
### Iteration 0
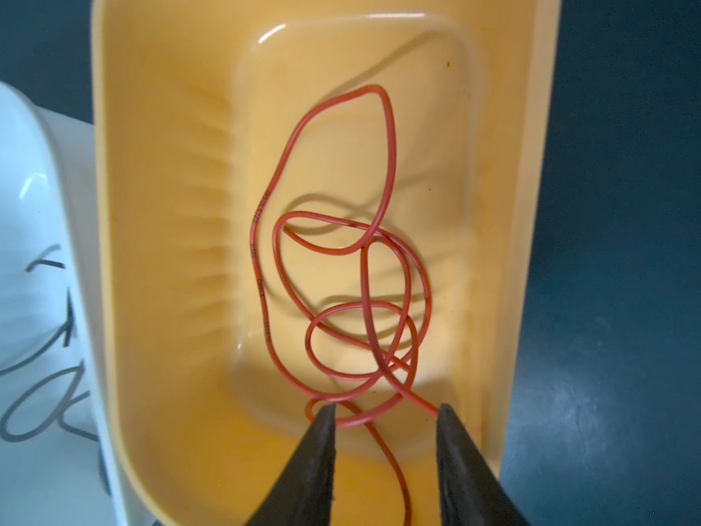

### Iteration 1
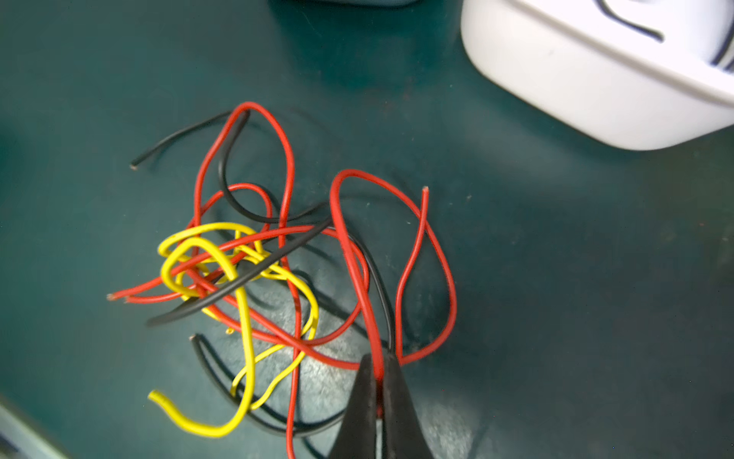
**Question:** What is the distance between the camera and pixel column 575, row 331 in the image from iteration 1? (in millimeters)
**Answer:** 136


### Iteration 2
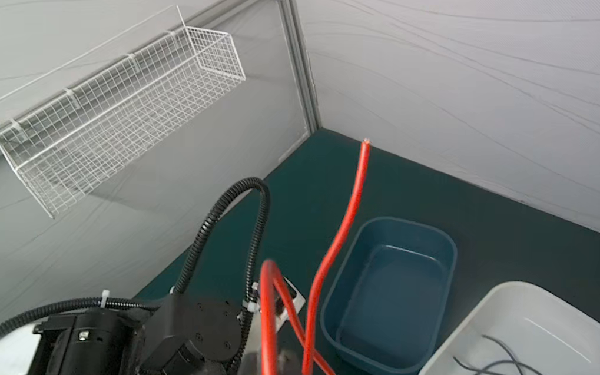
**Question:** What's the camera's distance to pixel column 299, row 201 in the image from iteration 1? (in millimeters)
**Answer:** 161

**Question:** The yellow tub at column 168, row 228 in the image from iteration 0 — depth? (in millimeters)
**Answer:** 155


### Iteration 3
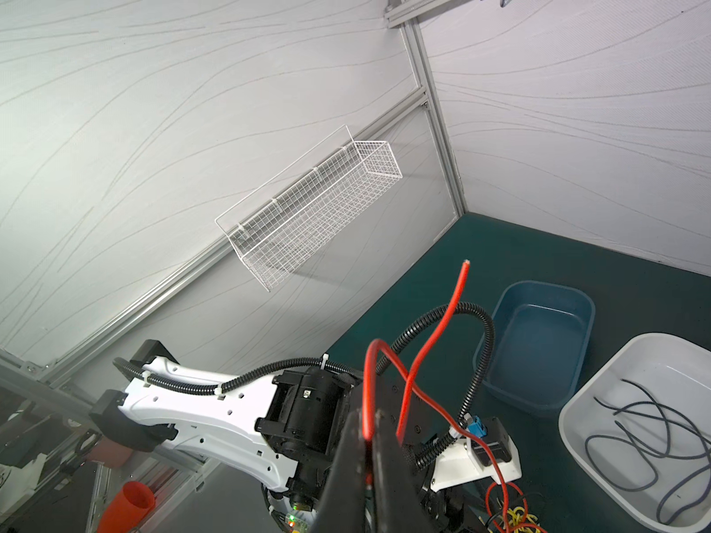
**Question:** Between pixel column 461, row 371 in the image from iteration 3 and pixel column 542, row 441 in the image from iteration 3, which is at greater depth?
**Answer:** pixel column 461, row 371 in the image from iteration 3

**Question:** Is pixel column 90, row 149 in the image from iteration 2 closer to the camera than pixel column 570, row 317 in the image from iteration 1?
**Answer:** No


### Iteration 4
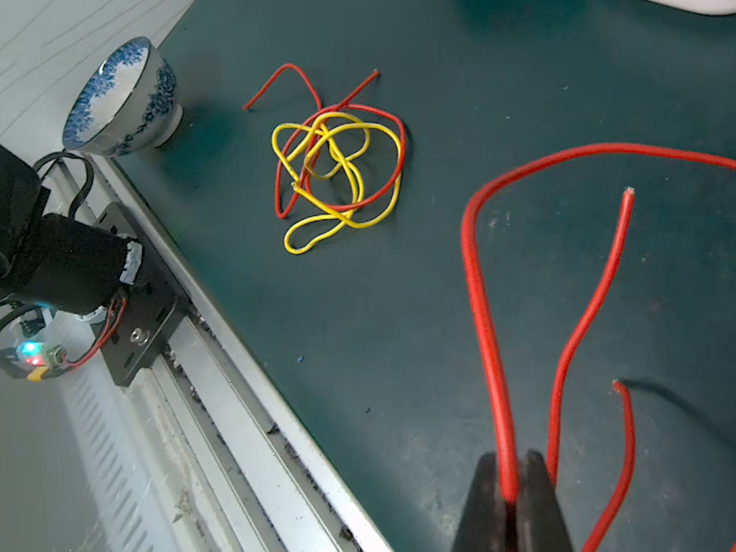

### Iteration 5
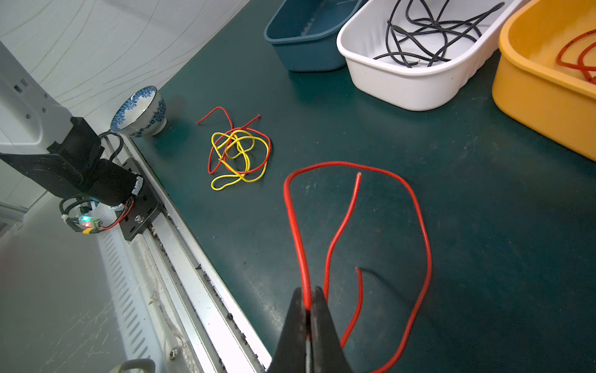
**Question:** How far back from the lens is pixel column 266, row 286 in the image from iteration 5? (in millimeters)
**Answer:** 223

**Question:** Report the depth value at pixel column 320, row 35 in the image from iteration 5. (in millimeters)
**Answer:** 289

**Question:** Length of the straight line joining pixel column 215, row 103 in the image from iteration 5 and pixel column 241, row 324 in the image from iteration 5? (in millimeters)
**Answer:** 390

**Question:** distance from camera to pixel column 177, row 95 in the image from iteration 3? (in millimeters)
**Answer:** 542

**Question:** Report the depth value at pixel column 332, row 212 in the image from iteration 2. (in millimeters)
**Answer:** 867

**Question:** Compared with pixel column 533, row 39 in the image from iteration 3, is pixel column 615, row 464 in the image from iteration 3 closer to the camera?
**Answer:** Yes

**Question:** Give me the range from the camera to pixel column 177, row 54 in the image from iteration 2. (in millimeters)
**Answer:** 726

